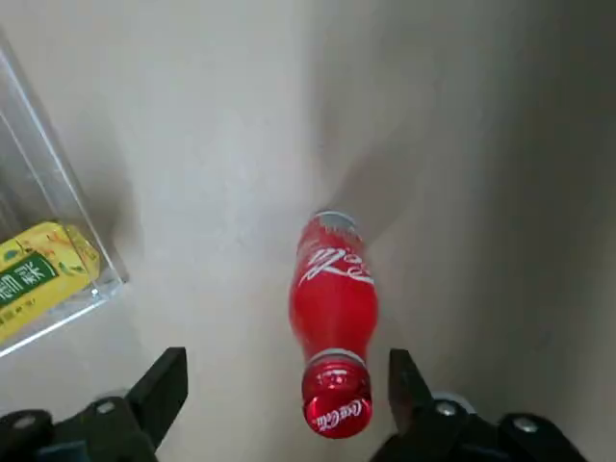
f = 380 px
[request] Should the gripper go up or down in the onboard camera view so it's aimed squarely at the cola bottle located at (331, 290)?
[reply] up
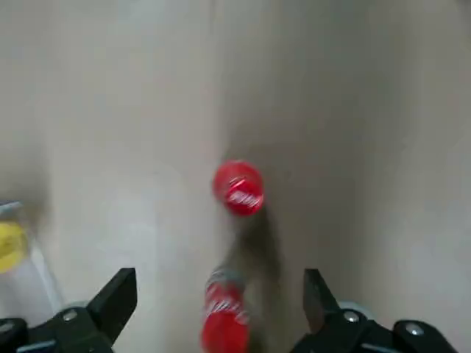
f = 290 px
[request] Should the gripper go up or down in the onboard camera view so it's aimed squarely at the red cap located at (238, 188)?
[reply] up
